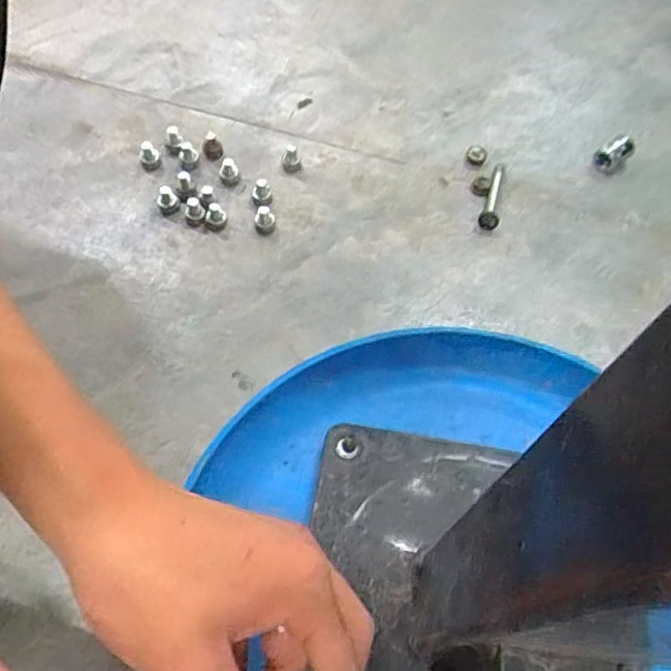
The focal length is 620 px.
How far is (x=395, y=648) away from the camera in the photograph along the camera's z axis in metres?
0.269

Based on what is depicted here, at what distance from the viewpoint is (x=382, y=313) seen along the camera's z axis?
402 millimetres

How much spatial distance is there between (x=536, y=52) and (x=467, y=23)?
0.069 meters

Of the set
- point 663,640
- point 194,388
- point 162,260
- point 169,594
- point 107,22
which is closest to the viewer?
point 169,594

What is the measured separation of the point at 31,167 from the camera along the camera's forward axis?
0.450m

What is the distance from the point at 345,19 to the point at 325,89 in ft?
0.307

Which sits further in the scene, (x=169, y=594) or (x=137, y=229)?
(x=137, y=229)

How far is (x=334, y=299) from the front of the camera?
0.402 meters

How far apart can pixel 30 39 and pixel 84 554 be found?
0.484 metres

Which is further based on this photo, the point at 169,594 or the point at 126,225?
the point at 126,225

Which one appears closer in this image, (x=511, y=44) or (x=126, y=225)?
(x=126, y=225)

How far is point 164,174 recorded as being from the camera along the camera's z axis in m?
0.452

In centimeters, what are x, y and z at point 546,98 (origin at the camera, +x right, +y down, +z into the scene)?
(17.6, -19.8, 51.8)

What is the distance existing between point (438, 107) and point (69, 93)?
293mm

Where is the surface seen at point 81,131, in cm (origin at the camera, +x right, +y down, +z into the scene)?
(-19.3, -15.4, 47.1)

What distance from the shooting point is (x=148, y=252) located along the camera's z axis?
0.416 metres

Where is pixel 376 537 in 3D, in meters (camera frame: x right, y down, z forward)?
(0.020, 0.097, 0.298)

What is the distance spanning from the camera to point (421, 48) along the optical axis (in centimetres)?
53.3

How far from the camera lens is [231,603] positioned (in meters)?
0.211

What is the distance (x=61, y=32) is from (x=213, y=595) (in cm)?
51.2

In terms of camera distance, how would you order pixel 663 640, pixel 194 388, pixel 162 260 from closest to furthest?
1. pixel 663 640
2. pixel 194 388
3. pixel 162 260

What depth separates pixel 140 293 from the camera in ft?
1.308

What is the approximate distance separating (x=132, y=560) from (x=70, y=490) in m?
0.031
